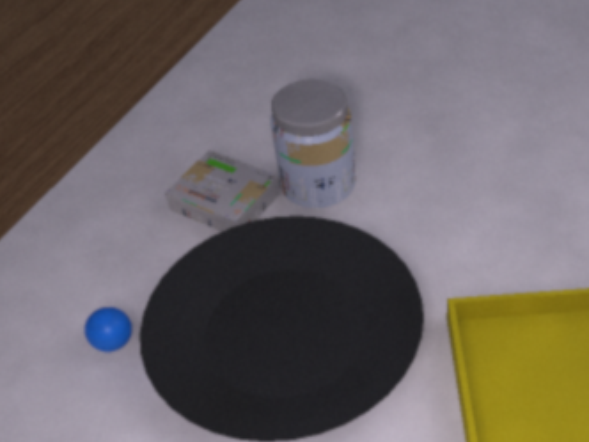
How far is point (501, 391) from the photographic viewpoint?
64.9cm

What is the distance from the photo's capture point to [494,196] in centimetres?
81.5

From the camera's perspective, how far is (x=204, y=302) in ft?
2.45

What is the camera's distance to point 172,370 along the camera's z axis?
68.7 centimetres

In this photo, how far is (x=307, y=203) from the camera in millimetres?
818

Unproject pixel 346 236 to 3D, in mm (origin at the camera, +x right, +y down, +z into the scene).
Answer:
(52, 16, 769)

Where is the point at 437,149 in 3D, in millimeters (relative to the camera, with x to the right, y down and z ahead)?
(157, -77, 874)

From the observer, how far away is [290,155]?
0.78 meters

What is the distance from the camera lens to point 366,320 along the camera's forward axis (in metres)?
0.71

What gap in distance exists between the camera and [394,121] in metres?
0.91

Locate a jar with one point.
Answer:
(313, 142)

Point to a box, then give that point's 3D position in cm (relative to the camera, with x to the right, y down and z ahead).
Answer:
(222,192), at (-6.9, -2.7, 82.1)
